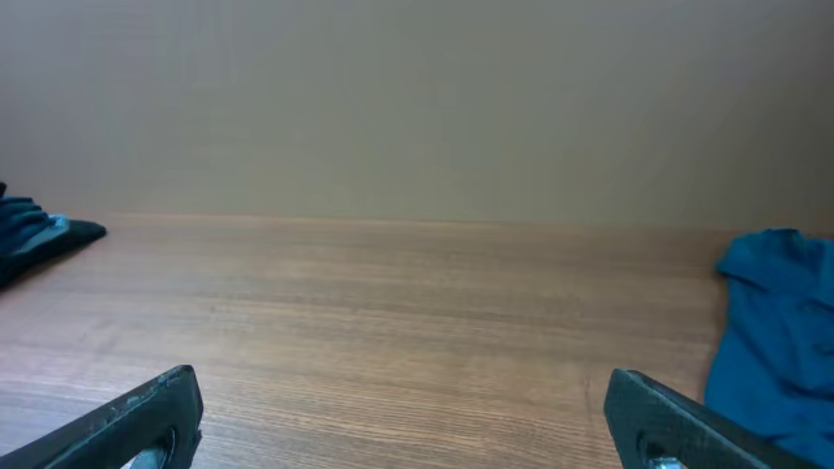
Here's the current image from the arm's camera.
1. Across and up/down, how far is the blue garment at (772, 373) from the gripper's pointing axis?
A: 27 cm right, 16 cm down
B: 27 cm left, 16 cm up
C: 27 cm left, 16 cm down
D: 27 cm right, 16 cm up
A
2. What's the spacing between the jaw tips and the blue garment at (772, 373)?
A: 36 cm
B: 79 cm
A
